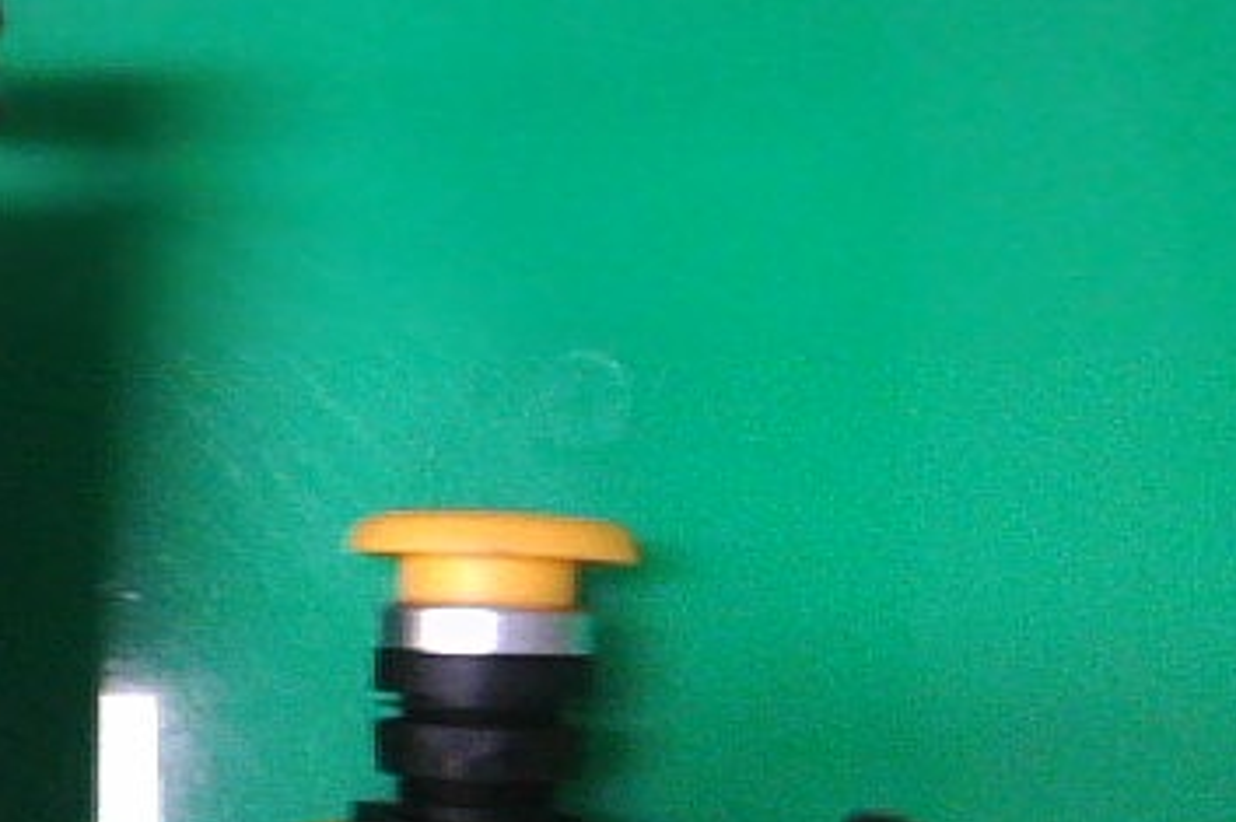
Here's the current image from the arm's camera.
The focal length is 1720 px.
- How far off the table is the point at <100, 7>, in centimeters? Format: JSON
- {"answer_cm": 0.0}
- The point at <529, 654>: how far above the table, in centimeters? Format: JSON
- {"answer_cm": 3.0}
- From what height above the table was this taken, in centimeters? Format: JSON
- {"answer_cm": 25.3}
